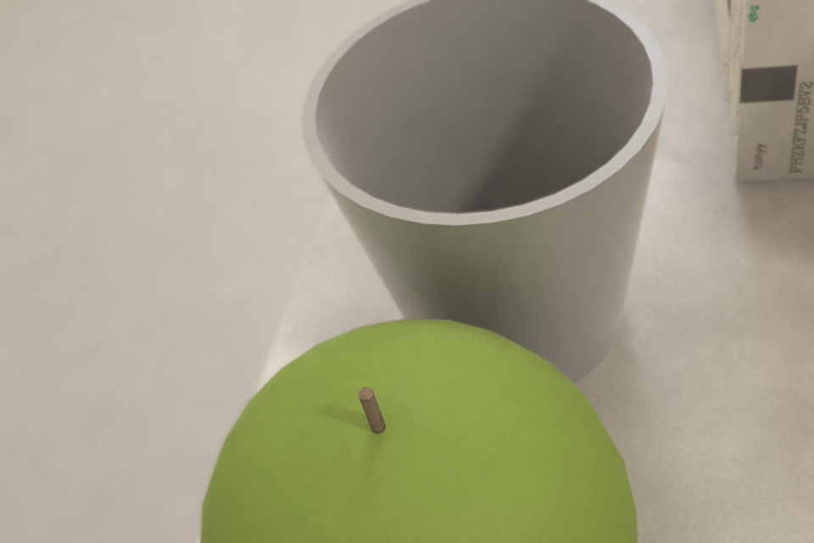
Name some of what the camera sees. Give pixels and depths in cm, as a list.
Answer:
- cup (494, 145): 27.8 cm

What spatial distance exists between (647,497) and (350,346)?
0.291 ft

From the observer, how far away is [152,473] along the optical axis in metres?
1.255

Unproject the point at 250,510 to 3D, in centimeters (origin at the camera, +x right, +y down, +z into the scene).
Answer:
(-2.6, 4.0, 17.9)

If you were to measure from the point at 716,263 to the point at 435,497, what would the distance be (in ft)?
0.466

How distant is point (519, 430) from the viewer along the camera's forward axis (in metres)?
0.178

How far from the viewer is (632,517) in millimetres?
192

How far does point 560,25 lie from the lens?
249mm

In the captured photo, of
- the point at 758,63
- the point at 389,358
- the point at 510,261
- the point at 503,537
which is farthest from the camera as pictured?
the point at 758,63

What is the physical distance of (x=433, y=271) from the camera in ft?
0.723

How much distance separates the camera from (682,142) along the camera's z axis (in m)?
0.314

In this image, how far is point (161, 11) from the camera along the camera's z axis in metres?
1.883

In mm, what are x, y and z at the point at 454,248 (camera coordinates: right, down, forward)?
(9, -5, 210)

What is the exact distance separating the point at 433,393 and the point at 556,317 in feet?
0.205

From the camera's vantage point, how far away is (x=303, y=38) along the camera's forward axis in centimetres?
175.4

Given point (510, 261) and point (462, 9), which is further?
point (462, 9)

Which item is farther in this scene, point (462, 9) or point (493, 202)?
point (493, 202)

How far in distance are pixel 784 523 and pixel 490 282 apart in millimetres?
85
